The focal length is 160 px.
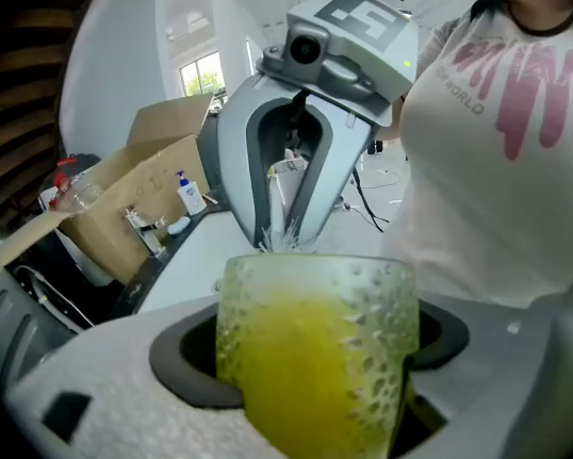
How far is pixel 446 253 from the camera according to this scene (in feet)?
0.475

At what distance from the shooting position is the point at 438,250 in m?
0.158

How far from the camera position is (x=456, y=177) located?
0.107m

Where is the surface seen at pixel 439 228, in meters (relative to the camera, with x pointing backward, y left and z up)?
(-0.153, -0.195, -0.004)

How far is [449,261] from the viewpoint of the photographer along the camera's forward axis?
141 millimetres

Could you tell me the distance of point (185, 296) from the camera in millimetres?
417

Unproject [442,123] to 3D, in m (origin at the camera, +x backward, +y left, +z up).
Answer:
(-0.098, -0.159, 0.109)

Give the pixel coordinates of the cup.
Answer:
(316, 359)

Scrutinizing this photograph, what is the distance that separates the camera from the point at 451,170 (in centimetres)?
11.1

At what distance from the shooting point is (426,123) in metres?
0.118

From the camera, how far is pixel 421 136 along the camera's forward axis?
0.135 metres
